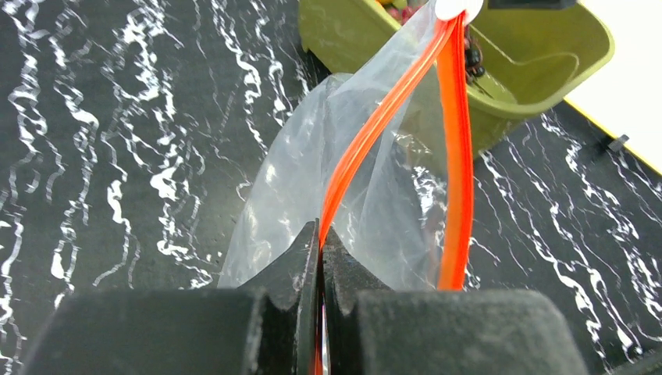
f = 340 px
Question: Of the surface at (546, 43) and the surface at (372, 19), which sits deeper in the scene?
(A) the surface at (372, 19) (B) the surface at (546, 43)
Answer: B

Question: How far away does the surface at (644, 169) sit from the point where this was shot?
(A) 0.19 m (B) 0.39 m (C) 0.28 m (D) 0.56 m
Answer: D

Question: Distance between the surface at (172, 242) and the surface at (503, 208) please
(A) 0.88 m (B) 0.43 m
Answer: B

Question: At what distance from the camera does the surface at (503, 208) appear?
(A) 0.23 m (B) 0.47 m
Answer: B

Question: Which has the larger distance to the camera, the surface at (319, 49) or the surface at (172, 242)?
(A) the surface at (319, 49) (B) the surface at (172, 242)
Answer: A

